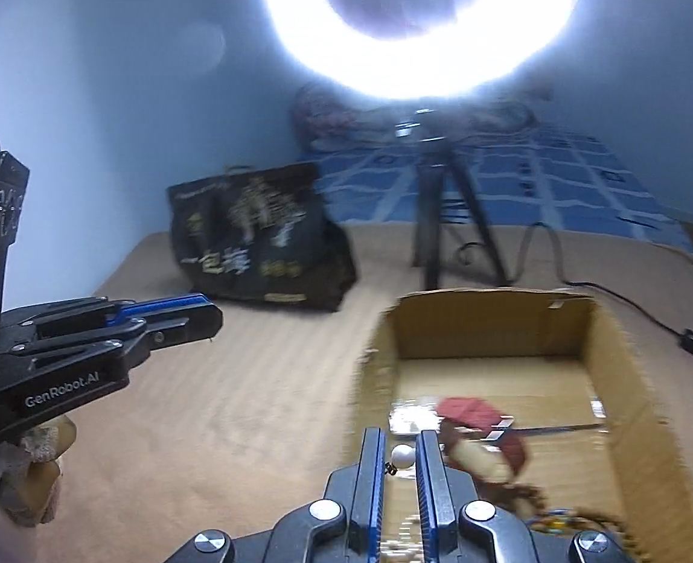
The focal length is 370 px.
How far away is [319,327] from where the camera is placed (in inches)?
14.68

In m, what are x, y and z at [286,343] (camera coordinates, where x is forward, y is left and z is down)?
(0.362, 0.060, 0.060)

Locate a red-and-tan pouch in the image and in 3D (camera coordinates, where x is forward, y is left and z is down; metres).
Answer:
(475, 422), at (0.178, -0.068, 0.074)

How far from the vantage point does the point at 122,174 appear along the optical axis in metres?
0.634

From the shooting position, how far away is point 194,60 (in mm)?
740

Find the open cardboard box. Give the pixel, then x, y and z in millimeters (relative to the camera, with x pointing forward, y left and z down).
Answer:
[640, 403], at (165, -179, 69)

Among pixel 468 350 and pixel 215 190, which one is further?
pixel 215 190

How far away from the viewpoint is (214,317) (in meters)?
0.184

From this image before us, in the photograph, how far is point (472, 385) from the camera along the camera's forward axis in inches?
10.40

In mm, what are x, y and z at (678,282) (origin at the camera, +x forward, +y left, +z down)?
(329, -410, -19)

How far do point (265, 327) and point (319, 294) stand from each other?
0.069 metres

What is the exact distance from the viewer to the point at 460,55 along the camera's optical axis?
0.239m

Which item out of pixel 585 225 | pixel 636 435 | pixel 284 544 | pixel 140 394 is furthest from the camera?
pixel 585 225

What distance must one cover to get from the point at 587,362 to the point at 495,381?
0.080m

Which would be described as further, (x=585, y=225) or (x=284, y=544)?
(x=585, y=225)

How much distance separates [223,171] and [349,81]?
70.1 centimetres

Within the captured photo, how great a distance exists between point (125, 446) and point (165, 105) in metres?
0.717

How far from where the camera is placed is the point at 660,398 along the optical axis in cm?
21.1

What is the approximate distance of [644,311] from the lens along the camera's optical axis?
0.982 feet
